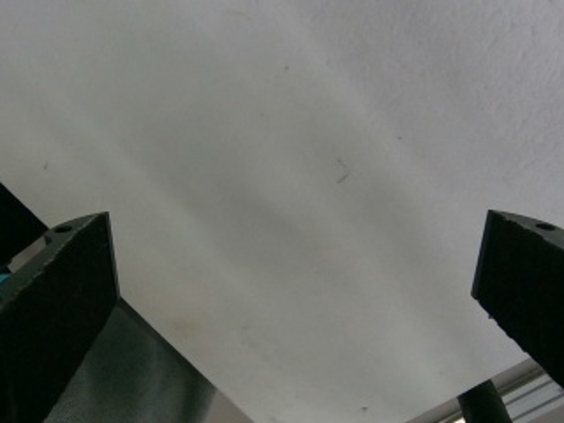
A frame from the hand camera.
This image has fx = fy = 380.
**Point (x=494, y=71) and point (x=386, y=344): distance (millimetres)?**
101 millimetres

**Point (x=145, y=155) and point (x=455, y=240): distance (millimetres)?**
111 millimetres

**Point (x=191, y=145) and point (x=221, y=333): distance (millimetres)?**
73 millimetres

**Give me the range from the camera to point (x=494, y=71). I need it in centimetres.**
12.1 centimetres

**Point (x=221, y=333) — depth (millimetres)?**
148 millimetres

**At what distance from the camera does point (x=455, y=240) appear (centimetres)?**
13.7 centimetres

